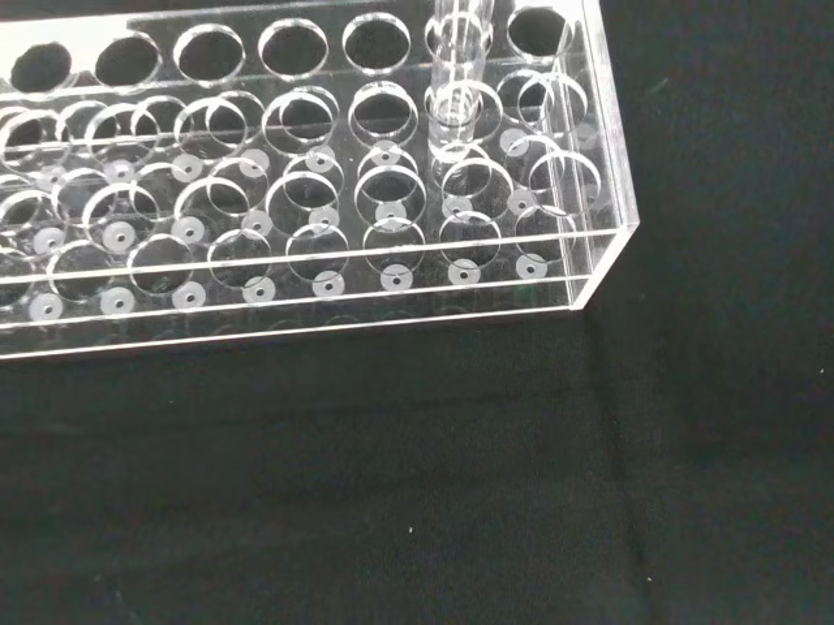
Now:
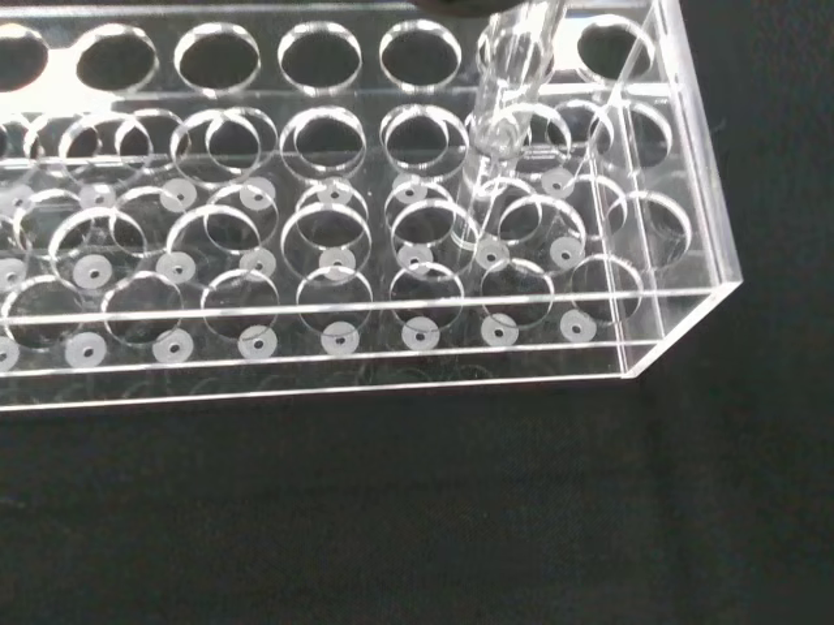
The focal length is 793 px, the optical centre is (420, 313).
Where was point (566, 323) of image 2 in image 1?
[521, 265]
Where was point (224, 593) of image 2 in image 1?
[240, 495]
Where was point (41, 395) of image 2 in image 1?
[83, 340]
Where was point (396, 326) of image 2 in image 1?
[375, 272]
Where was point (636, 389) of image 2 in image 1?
[582, 319]
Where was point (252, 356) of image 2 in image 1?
[254, 301]
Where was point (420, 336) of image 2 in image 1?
[396, 280]
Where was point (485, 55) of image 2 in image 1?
[432, 39]
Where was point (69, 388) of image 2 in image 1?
[106, 335]
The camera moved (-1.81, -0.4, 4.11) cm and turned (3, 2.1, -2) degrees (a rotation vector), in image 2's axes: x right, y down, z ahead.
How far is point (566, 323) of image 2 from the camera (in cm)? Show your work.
Same point in image 1: (521, 265)
Lens distortion: small
Without the rotation = (521, 265) rotated by (-3, -2.1, 2) degrees = (492, 310)
Disparity in x = 492 - 566 = -74 px
Pixels from centre = 492 - 420 = 72 px
Depth = (focal length * move right - pixels from centre * move ahead) / disparity = (793 * (-1.81) - 72 * 4.11) / (-74) = (-1435.33 - 295.92) / (-74) = -1731.25 / (-74) = 23.4 cm
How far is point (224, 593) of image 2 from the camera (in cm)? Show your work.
Same point in image 1: (240, 495)
Lens distortion: small
Without the rotation = (240, 495) rotated by (-3, -2.1, 2) degrees = (199, 534)
Disparity in y = 534 - 593 = -59 px
Pixels from centre = 534 - 313 = 221 px
Depth = (focal length * move down - pixels from centre * move ahead) / disparity = (793 * (-0.4) - 221 * 4.11) / (-59) = (-317.2 - 908.31) / (-59) = -1225.51 / (-59) = 20.8 cm
